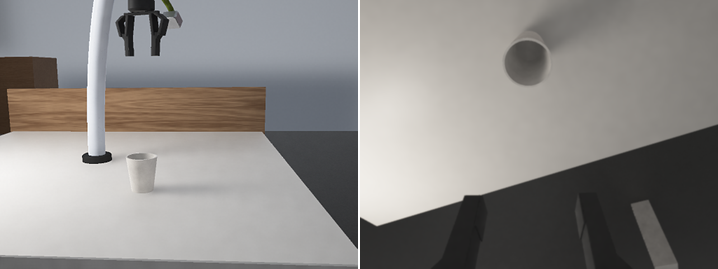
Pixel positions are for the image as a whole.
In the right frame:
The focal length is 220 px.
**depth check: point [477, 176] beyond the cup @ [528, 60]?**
yes

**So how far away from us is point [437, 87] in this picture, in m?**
around 0.417 m

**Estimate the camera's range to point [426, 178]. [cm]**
around 58.7 cm

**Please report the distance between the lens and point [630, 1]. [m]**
around 0.330 m

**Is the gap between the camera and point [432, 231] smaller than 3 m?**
yes

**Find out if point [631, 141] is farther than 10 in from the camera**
yes

